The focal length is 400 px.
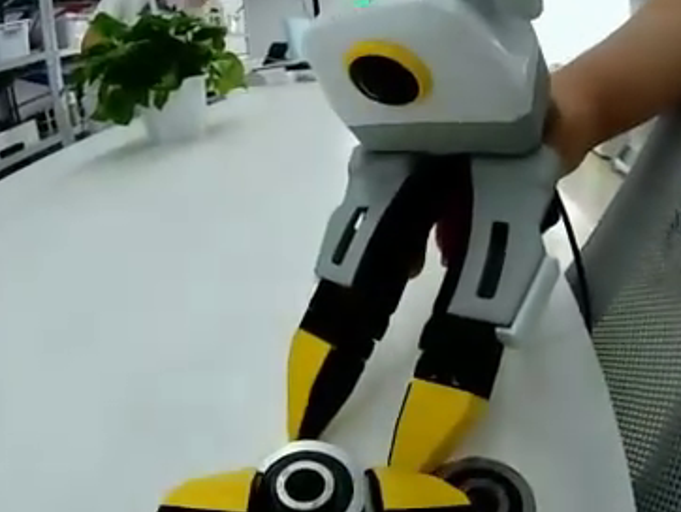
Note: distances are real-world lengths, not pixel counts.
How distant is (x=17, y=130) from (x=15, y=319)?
244.4 centimetres

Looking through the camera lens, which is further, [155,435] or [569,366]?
[569,366]

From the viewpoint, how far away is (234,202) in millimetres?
397

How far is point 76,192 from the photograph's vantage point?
1.689 ft

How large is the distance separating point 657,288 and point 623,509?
0.135 metres

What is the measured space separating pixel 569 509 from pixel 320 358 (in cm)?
11.7

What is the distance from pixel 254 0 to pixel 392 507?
5640 mm

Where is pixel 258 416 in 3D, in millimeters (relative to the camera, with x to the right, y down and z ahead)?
(-36, 71, 163)

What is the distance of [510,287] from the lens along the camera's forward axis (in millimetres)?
117

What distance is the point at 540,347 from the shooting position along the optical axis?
0.193 m

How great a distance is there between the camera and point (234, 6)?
3963 millimetres

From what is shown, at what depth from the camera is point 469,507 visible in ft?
0.258

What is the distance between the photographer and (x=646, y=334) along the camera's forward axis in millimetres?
177

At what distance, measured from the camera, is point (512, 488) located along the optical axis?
10.8cm

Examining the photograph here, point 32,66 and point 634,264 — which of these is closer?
point 634,264

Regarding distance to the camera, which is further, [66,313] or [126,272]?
[126,272]

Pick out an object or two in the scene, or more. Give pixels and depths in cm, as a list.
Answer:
- metal wheel [309,490]: 11.4 cm

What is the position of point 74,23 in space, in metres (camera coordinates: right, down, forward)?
(-1.688, -1.558, 1.827)
